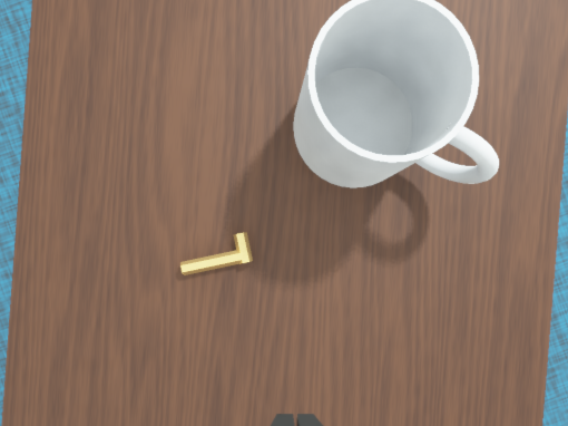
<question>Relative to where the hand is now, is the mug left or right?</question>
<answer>Right</answer>
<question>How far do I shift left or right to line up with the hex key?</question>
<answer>Left by 3.4 centimeters</answer>
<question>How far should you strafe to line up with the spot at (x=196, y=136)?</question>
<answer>Left by 5.2 centimeters</answer>
